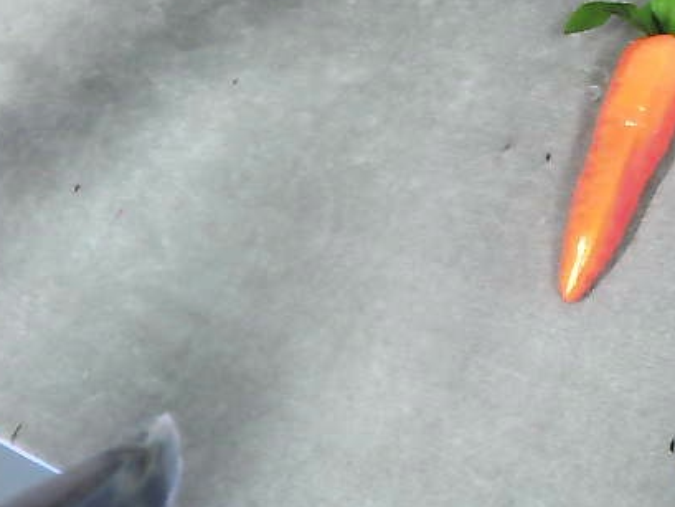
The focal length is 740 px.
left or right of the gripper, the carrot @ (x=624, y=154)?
right
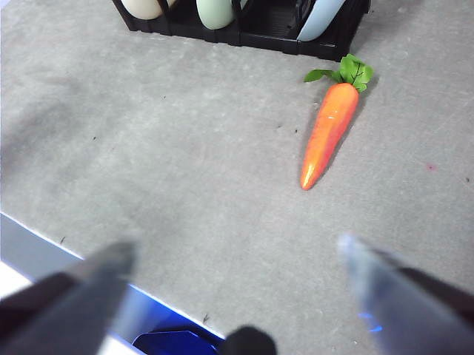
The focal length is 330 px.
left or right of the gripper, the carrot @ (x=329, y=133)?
right
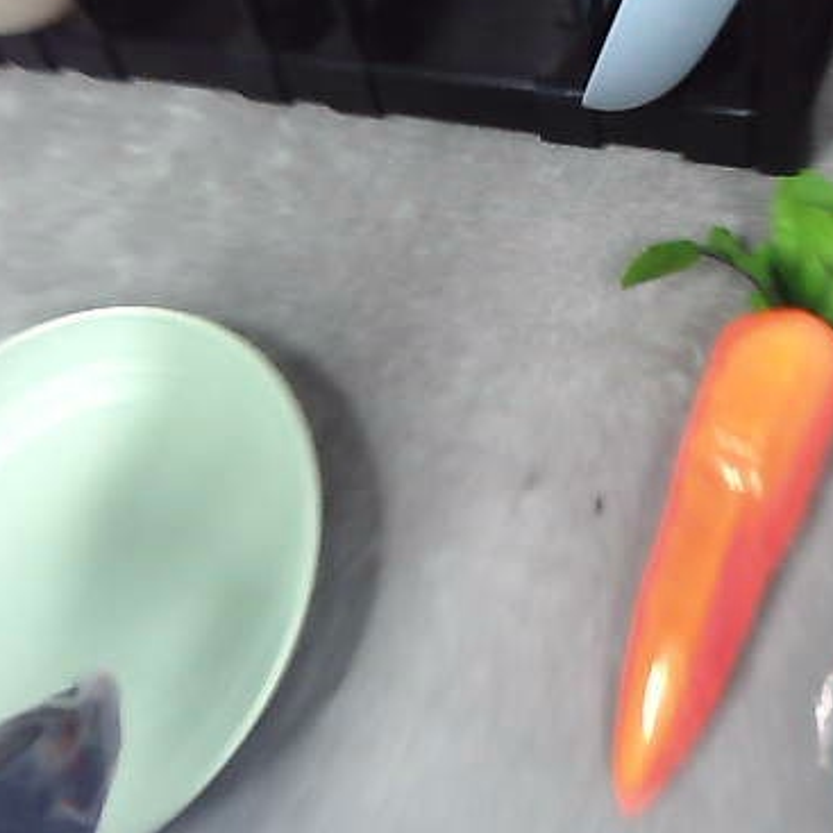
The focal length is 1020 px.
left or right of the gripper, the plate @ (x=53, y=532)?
left
